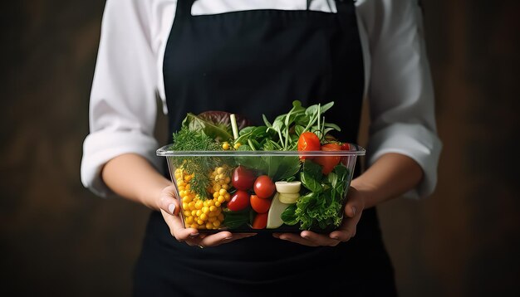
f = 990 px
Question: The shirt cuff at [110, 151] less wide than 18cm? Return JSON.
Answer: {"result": true}

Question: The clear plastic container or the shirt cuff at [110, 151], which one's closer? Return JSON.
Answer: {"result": "clear plastic container"}

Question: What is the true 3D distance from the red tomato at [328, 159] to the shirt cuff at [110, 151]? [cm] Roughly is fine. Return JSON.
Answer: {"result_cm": 39}

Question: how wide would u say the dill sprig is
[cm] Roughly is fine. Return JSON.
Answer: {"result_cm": 5}

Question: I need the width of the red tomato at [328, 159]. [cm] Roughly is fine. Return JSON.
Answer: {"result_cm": 3}

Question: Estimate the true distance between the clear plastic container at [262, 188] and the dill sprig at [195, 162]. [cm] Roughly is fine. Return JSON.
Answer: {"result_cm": 8}

